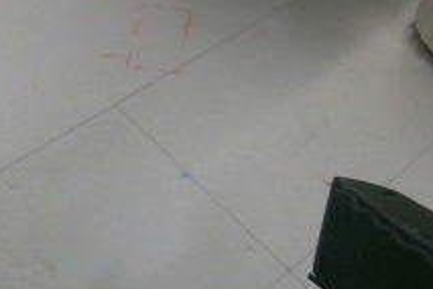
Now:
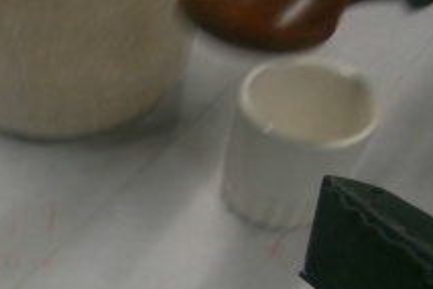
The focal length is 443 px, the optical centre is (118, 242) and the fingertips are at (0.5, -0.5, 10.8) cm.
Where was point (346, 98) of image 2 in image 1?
out of view
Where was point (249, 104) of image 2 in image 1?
out of view
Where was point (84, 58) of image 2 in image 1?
out of view
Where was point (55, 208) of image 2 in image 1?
[192, 16]
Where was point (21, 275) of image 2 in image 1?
[143, 81]
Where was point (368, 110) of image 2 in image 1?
out of view
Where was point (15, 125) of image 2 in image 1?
out of view
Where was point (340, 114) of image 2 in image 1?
out of view
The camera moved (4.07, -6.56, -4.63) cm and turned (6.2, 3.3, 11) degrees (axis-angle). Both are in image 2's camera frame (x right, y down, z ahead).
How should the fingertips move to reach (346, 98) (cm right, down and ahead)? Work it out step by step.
Same point in image 1: out of view, so can't triangulate
Depth ≈ 21.5 cm
Right of the camera = (x − centre x) × depth ÷ focal length = (346 − 118) × 21.5 ÷ 443 = 11.1 cm
Down from the camera = (y − centre y) × depth ÷ focal length = (98 − 242) × 21.5 ÷ 443 = -7.0 cm
From the fingertips = (right, down, depth) − fingertips = (11.1, -7.0, 21.5) − (0.5, -0.5, 10.8) = (10.6, -6.5, 10.7) cm
Between the fingers? no
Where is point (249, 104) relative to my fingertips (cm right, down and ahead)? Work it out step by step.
Same point in image 1: out of view, so can't triangulate
Depth ≈ 20.1 cm
Right of the camera = (x − centre x) × depth ÷ focal length = (249 − 118) × 20.1 ÷ 443 = 5.9 cm
Down from the camera = (y − centre y) × depth ÷ focal length = (104 − 242) × 20.1 ÷ 443 = -6.3 cm
From the fingertips = (right, down, depth) − fingertips = (5.9, -6.3, 20.1) − (0.5, -0.5, 10.8) = (5.4, -5.8, 9.3) cm
Between the fingers? no
